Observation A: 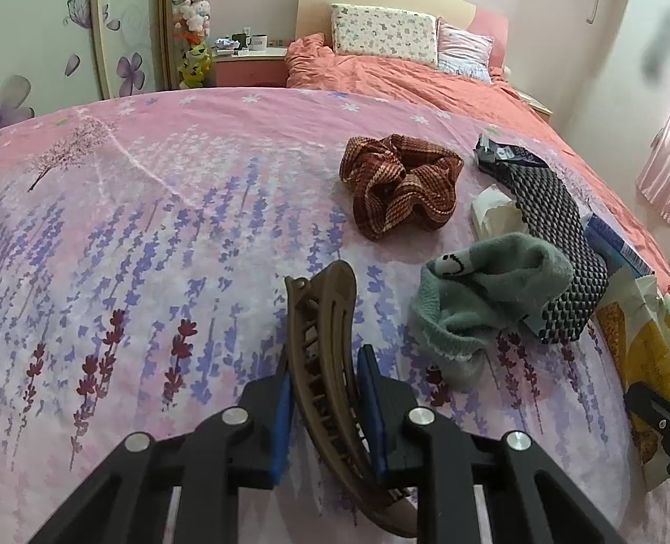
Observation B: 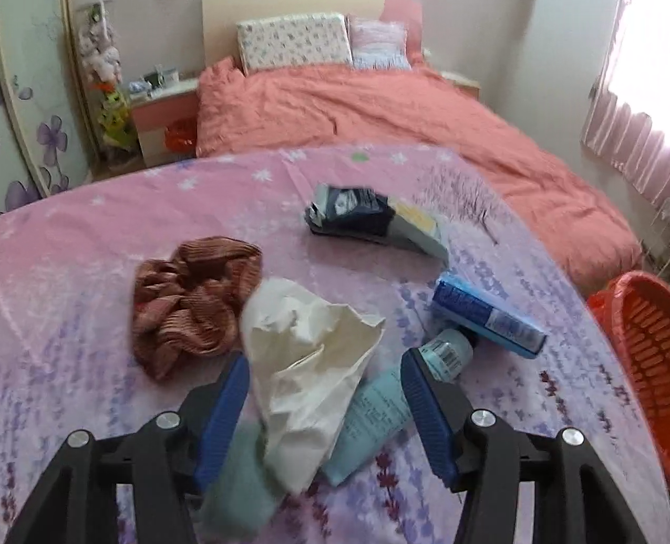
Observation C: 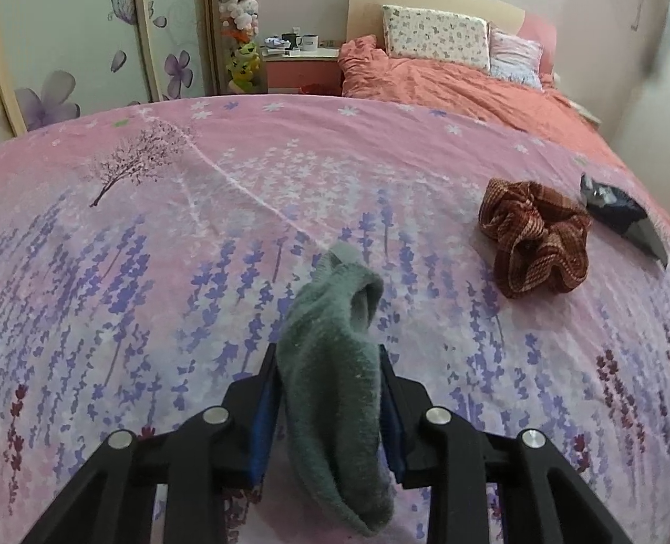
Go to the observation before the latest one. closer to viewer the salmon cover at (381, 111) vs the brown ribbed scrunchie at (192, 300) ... brown ribbed scrunchie
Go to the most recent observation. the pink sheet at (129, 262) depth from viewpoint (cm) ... 17
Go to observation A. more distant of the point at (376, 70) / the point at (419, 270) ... point at (376, 70)
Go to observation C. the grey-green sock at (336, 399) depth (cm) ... 9
